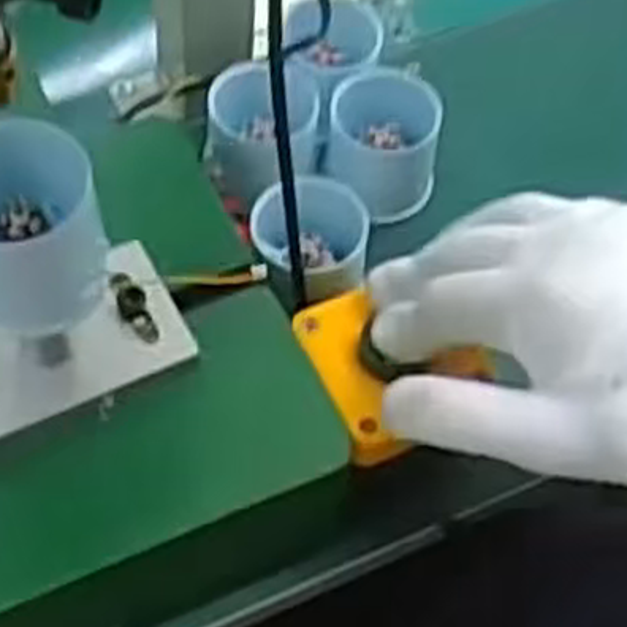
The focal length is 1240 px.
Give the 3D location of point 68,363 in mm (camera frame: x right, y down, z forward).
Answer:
(-94, 19, 477)

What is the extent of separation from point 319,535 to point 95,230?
17.6 centimetres

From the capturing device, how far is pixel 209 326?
0.488m

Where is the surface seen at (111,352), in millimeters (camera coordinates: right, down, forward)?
(-78, 15, 478)

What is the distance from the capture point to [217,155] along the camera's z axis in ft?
1.951

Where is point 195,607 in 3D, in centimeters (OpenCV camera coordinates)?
(-4.8, 12.1, 50.5)

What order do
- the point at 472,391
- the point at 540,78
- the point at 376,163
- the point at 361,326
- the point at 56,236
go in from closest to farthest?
the point at 56,236
the point at 472,391
the point at 361,326
the point at 376,163
the point at 540,78

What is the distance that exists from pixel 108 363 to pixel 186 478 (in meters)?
0.054

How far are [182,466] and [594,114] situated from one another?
36.9 centimetres

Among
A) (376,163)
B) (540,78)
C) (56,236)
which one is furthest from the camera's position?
(540,78)

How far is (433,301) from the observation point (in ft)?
1.503

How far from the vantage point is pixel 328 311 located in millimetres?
513

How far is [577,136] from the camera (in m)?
0.721

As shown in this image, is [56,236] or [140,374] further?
[140,374]

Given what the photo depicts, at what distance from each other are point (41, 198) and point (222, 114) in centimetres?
19.5

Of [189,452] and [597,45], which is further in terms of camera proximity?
[597,45]

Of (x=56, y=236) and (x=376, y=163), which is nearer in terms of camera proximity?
(x=56, y=236)

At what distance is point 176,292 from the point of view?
49.7cm

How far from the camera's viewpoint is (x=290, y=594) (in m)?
0.520

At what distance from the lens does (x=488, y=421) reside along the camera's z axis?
43.5cm

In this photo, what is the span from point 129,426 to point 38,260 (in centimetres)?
9.7

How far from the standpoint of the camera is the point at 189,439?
0.470 m

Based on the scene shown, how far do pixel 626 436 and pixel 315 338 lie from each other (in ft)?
0.455
